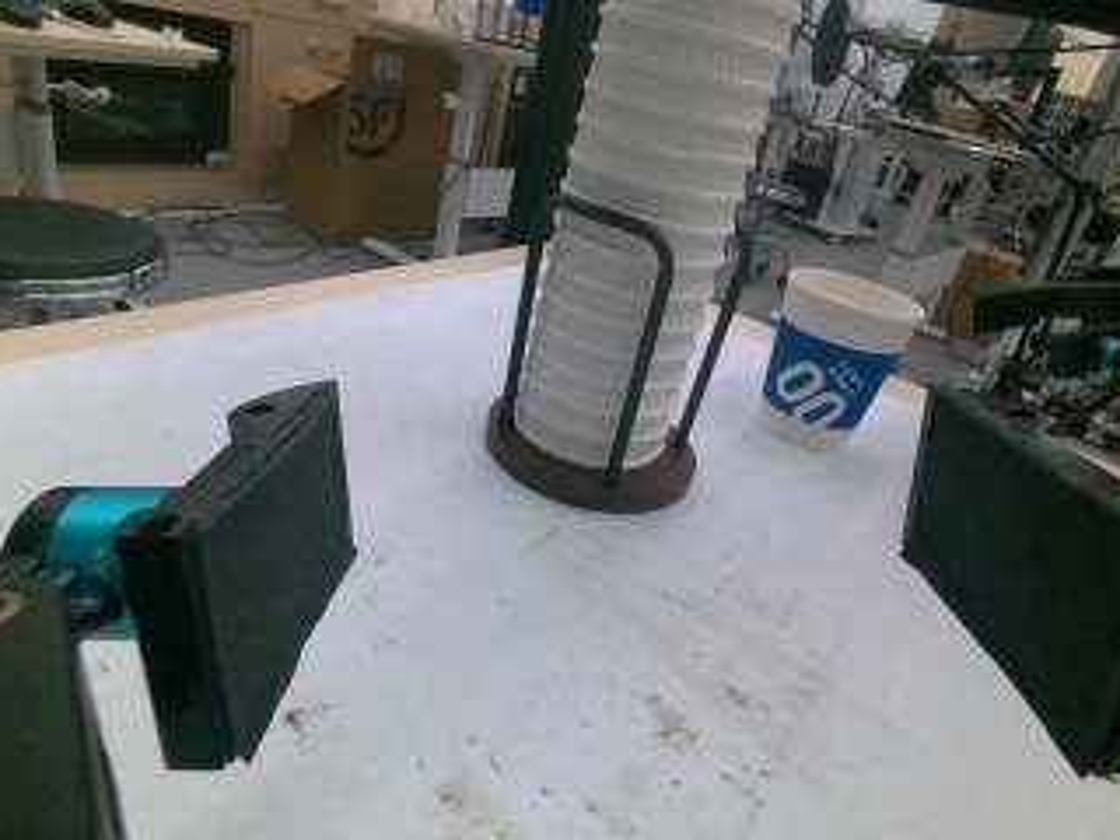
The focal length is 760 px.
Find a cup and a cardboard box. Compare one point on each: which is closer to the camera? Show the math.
Cup: pixel (845, 327), depth ≈ 41.4 cm
Cardboard box: pixel (372, 117), depth ≈ 241.0 cm
Compare the depths: 41.4 < 241.0
Closer to the camera: cup
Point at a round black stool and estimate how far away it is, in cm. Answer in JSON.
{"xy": [50, 253], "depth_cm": 98.0}
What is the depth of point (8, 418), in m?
0.310
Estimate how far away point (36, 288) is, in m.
0.953
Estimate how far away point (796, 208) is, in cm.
437.4
